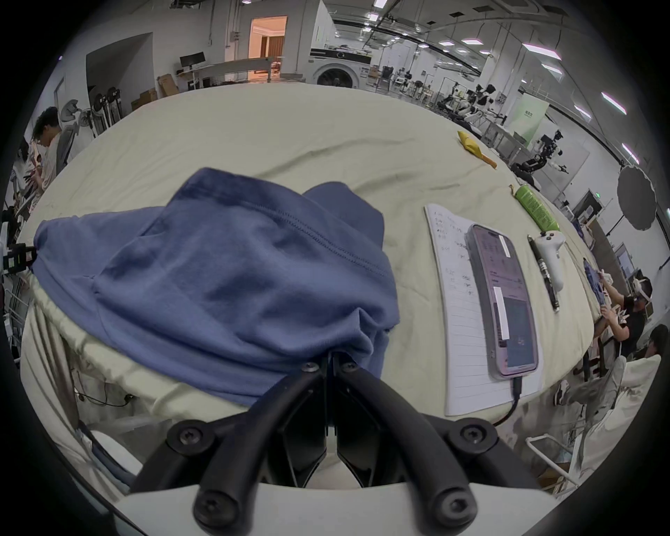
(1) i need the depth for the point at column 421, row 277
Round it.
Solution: I'd say 6 inches.
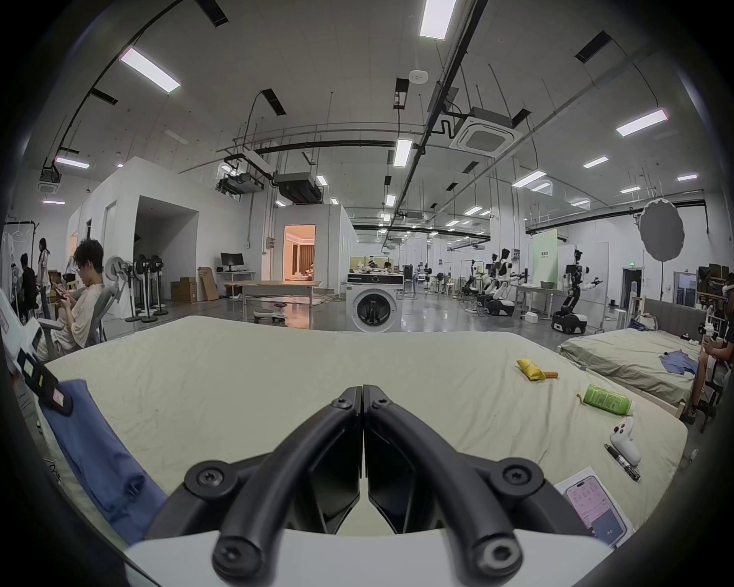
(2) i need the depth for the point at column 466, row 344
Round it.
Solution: I'd say 35 inches.
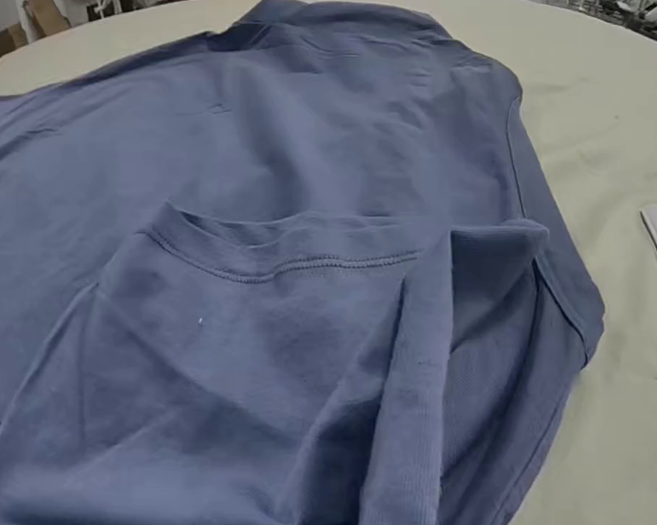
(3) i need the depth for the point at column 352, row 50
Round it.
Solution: I'd say 14 inches.
